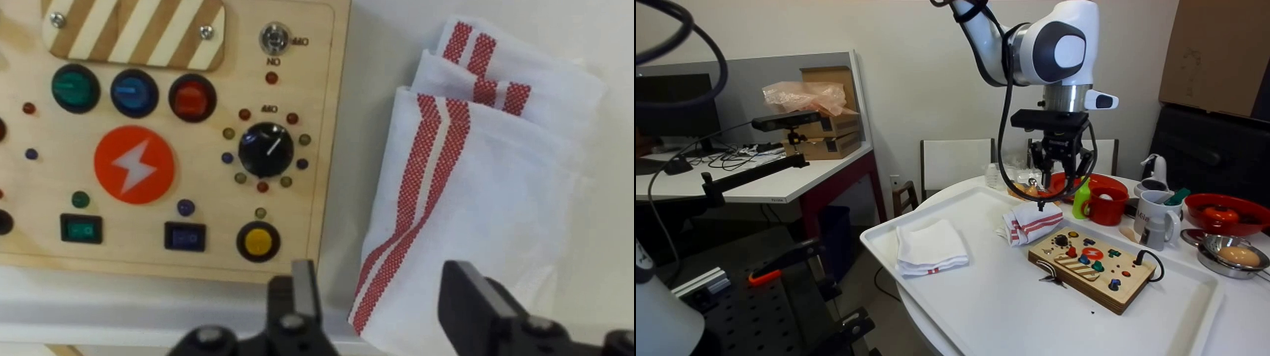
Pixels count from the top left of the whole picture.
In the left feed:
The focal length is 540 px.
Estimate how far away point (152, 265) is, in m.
0.29
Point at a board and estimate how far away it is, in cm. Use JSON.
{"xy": [209, 149], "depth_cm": 26.4}
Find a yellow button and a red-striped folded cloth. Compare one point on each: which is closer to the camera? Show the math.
Yellow button: pixel (258, 242), depth ≈ 27.9 cm
Red-striped folded cloth: pixel (478, 176), depth ≈ 24.6 cm
Compare the depths: 24.6 < 27.9
Closer: red-striped folded cloth
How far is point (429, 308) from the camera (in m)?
0.25
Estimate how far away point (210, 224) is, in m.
0.28
